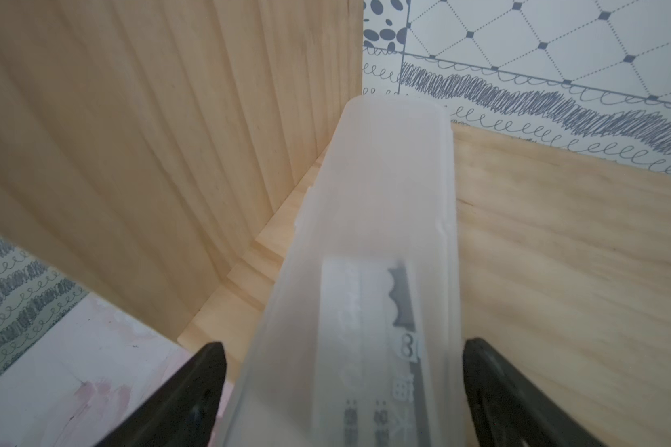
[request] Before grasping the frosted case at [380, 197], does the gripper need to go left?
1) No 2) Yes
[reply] 1)
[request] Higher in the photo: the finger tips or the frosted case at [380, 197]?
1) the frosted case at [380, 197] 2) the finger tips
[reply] 1)
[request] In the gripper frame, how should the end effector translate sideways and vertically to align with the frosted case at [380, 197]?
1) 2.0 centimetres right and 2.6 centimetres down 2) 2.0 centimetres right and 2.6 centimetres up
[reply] 2)
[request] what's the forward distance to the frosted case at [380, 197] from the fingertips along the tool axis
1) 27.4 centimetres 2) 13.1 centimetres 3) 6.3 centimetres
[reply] 3)
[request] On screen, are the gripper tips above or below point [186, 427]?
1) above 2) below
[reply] 1)
